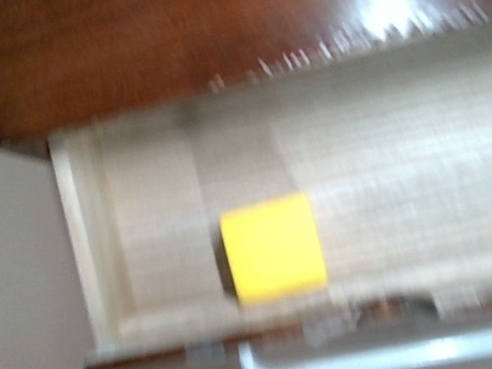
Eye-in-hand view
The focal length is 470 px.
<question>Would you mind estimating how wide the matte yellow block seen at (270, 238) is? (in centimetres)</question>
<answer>Looks like 4.9 centimetres.</answer>
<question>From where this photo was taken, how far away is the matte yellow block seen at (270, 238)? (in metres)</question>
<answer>About 0.248 metres from the camera.</answer>
